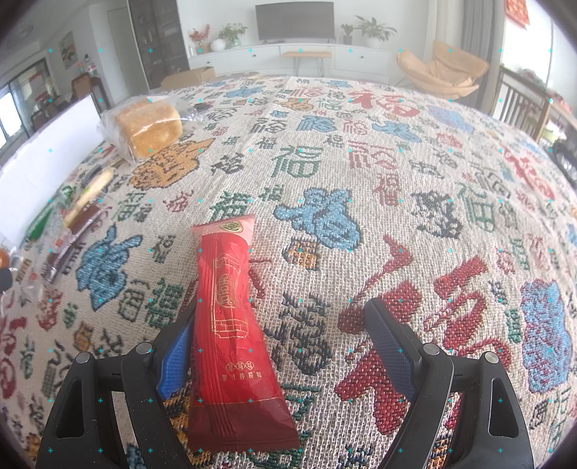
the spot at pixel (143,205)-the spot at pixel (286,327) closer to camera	the spot at pixel (286,327)
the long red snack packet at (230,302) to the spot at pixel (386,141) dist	228 mm
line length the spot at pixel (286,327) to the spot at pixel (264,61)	2884 mm
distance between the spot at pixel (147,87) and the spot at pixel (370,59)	3106 mm
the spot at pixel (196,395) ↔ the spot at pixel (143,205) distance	180 mm
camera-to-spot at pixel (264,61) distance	2139 mm
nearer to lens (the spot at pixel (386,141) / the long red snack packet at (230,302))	the long red snack packet at (230,302)
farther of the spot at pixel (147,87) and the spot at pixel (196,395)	the spot at pixel (147,87)
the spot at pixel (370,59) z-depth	1911 mm
